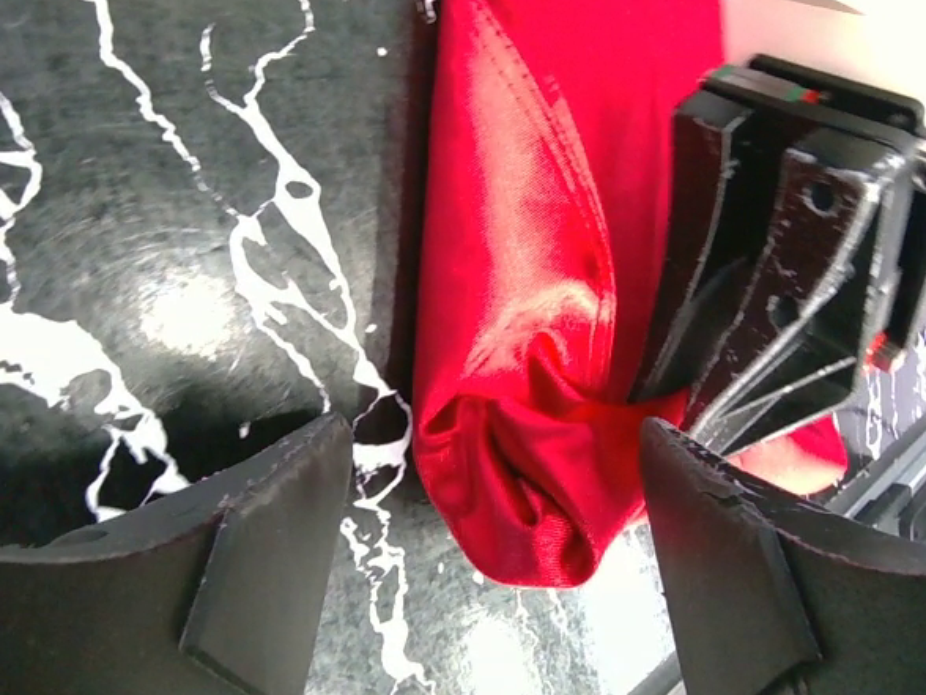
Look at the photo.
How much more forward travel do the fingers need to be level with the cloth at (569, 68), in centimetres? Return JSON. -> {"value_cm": 11.5}
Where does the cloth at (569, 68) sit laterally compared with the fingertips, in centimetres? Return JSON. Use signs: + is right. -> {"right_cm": 2.1}
